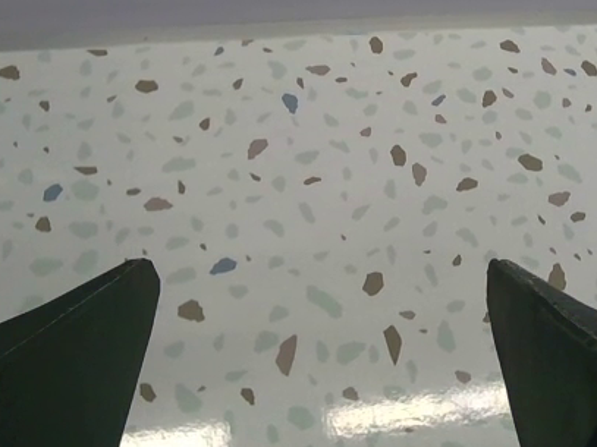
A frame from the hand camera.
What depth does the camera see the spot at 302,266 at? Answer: 42.6 cm
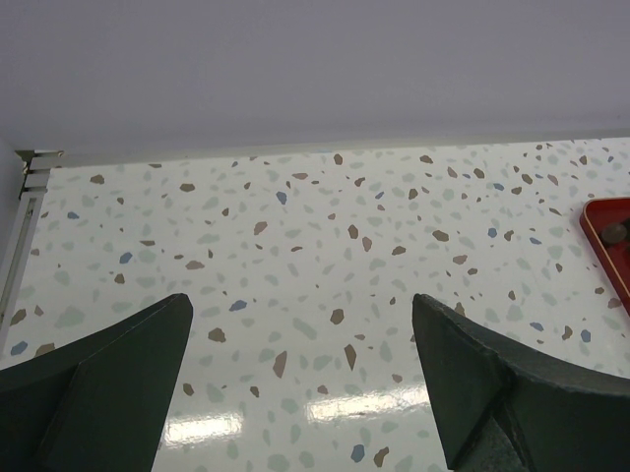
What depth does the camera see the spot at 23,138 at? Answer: 51.0 cm
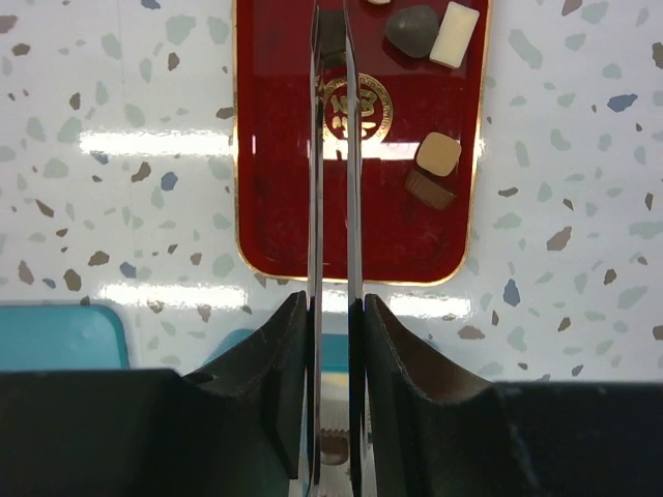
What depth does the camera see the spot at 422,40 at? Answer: 26.2 cm
